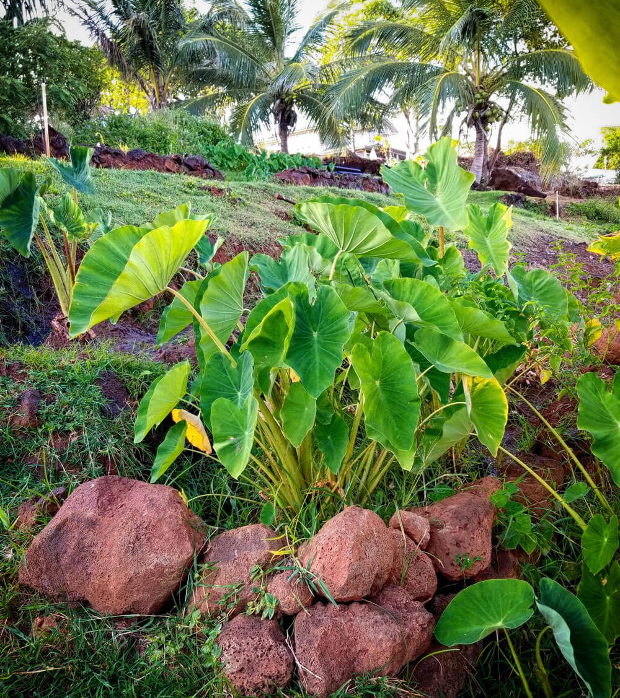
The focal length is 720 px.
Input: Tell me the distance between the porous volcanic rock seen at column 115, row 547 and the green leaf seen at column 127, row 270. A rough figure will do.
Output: 0.9 m
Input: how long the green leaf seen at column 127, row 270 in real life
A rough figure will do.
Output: 0.4 m
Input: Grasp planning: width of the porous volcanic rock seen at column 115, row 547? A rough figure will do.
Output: 0.4 m
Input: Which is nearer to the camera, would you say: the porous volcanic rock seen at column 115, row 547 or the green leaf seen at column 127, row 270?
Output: the green leaf
